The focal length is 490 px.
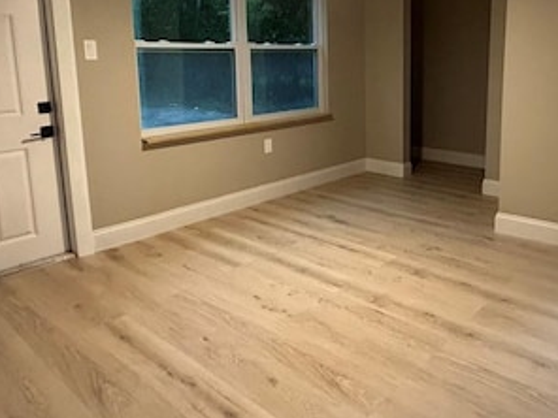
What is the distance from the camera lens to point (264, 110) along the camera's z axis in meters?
4.43

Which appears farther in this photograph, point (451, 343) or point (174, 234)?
point (174, 234)

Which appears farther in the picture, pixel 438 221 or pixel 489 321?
pixel 438 221

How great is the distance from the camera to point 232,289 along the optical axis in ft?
9.50

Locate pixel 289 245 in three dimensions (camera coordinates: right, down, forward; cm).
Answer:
(10, 22, 343)

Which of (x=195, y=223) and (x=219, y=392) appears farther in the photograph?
(x=195, y=223)

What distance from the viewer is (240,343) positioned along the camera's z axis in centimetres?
238

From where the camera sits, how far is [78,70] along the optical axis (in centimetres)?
318

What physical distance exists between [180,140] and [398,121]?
2.30m

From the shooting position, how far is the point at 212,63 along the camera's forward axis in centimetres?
394

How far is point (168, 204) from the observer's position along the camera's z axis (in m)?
3.84

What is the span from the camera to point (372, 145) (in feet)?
17.1

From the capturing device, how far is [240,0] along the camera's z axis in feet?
12.8

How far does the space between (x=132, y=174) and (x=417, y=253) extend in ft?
6.69

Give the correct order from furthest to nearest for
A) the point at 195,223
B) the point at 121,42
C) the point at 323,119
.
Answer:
the point at 323,119
the point at 195,223
the point at 121,42

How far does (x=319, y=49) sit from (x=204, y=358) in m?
3.27

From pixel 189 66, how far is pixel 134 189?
1025 millimetres

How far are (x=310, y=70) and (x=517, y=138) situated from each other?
7.36ft

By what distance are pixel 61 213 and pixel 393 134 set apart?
312 cm

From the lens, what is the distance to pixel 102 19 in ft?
10.5

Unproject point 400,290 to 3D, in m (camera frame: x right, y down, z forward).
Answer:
(0.69, 0.43, 2.71)

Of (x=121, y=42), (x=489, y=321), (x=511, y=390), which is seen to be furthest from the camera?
(x=121, y=42)

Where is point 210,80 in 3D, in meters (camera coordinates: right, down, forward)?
(-0.53, -1.08, 3.98)
